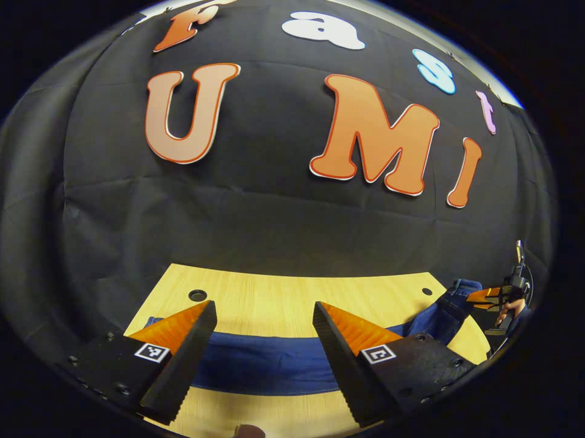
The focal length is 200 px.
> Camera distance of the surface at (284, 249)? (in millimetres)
About 597 millimeters.
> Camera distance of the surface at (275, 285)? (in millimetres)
About 623 millimeters.
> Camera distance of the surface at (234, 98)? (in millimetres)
About 344 millimeters.
